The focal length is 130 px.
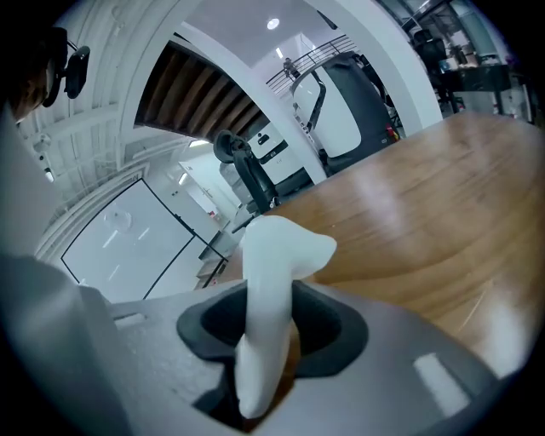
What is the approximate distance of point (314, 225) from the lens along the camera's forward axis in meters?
0.269

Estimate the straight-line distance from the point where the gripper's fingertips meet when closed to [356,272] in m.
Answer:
0.118

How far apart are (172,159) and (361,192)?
391.1cm

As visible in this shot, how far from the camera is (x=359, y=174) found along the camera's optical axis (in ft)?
0.960

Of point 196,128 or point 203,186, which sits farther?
point 203,186

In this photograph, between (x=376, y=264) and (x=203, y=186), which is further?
(x=203, y=186)

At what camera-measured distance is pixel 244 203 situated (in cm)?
224.8

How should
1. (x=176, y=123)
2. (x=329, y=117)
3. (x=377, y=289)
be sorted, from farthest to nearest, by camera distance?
(x=176, y=123) > (x=329, y=117) > (x=377, y=289)

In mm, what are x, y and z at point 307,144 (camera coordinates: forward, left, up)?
(1013, -299, 636)

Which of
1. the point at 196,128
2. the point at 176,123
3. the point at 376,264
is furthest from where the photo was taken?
the point at 196,128

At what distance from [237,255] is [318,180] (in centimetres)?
96.1

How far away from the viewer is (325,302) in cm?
6.5

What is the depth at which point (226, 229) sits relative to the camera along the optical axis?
3.361 meters

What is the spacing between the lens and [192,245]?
7.923 ft

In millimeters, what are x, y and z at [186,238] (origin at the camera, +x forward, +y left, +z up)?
(2351, 1796, -435)

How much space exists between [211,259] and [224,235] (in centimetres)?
87.0

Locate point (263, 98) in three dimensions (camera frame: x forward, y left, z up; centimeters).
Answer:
(78.8, 7.8, 92.8)

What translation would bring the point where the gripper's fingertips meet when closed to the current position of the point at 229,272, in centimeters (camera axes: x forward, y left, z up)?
(24.3, 12.3, -11.2)

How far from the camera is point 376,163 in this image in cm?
27.1

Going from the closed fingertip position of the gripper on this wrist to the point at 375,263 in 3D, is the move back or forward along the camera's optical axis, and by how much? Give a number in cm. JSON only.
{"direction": "forward", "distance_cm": 2.3}

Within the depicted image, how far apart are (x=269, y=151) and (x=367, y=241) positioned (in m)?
1.713

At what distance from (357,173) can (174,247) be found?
2.928 metres

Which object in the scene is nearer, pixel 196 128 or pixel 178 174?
pixel 196 128

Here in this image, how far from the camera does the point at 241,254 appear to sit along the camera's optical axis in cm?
39.5

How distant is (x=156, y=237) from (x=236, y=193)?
70.06 inches

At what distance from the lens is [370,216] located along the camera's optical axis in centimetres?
18.3

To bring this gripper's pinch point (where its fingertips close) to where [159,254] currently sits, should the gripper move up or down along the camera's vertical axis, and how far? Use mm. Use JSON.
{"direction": "down", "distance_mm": 640}
